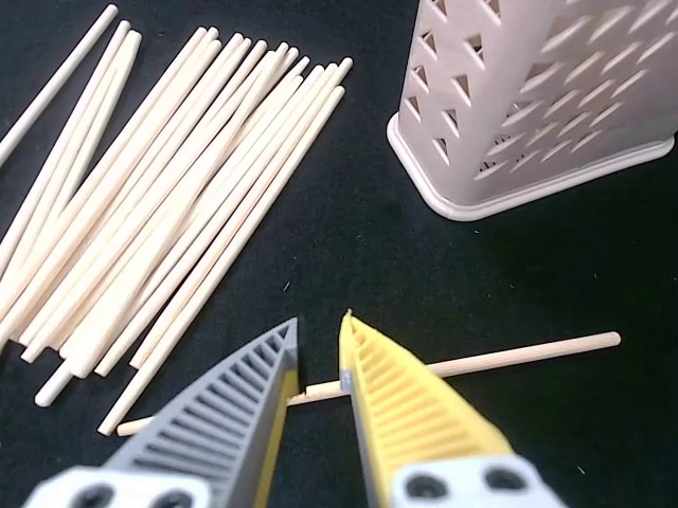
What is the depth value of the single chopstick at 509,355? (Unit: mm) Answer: 187
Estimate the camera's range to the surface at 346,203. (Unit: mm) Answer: 223
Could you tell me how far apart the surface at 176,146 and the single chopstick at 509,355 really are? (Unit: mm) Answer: 175
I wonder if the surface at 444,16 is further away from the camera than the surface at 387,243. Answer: no
